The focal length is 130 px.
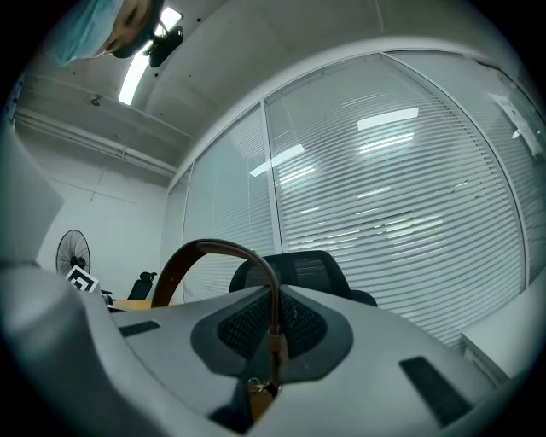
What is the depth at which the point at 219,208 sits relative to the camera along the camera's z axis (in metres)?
0.853

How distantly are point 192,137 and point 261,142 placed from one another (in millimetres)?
2084

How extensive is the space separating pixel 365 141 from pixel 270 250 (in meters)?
0.619

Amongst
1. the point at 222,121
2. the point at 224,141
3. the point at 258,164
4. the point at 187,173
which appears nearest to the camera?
the point at 258,164

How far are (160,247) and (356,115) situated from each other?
108.76 inches

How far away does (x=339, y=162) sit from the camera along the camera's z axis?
46.9 centimetres

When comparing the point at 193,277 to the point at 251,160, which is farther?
the point at 193,277

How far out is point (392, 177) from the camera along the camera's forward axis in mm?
346

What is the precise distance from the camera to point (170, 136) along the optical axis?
1860mm

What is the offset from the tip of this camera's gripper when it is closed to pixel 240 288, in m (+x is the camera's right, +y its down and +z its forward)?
(-0.098, 0.162, 0.256)

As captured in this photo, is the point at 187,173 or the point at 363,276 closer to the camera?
the point at 363,276

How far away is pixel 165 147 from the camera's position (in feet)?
6.556

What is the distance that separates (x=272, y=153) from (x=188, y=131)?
7.934 feet

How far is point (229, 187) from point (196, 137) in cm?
172.6

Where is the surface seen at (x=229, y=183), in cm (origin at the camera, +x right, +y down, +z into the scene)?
(-31.0, -25.1, 85.4)

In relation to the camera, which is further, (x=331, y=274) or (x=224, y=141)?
(x=224, y=141)

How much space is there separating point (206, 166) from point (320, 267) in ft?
4.363

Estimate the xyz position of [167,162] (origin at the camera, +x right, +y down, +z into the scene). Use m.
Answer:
(-2.151, -1.141, 2.038)

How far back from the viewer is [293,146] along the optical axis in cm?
61.8

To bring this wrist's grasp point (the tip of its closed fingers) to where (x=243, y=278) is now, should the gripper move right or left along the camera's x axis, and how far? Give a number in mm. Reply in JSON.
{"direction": "left", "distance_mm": 90}

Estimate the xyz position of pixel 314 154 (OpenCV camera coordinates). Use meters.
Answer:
(0.184, -0.299, 0.542)

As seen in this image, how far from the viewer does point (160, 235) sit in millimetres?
1760

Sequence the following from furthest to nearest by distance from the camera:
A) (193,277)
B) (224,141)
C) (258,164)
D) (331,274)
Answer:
(224,141), (193,277), (258,164), (331,274)

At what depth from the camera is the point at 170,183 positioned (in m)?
2.012

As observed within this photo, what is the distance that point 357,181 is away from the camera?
417mm

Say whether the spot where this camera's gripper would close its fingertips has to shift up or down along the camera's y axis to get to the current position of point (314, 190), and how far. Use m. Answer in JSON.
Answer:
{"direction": "up", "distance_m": 0.169}

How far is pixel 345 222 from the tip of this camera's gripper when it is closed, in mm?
402
